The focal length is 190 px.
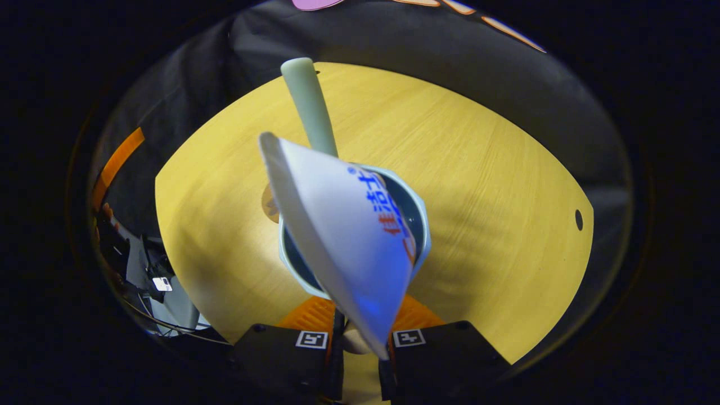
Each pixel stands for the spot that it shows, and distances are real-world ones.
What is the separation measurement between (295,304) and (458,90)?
608mm

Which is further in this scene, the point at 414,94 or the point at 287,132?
the point at 414,94

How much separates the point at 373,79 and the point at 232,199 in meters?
0.474

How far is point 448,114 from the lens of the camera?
29.9 centimetres

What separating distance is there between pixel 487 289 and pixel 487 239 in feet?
0.250

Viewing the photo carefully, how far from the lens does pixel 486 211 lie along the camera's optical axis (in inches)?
8.11

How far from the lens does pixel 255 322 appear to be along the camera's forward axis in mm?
158

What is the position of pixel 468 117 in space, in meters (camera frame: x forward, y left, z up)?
(0.298, -0.237, 0.223)

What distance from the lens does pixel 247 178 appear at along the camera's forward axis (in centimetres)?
24.7

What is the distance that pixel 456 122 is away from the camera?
0.287 metres

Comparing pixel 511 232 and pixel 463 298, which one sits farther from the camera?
pixel 511 232

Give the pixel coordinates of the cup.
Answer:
(418, 222)

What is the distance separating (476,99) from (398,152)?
1.122ft

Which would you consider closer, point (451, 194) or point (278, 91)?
point (451, 194)

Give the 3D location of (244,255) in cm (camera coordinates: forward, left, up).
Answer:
(19.9, 15.8, -7.4)

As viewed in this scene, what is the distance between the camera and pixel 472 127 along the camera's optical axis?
0.283 m

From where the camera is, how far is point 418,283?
179 mm

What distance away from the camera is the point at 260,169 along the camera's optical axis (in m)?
0.253
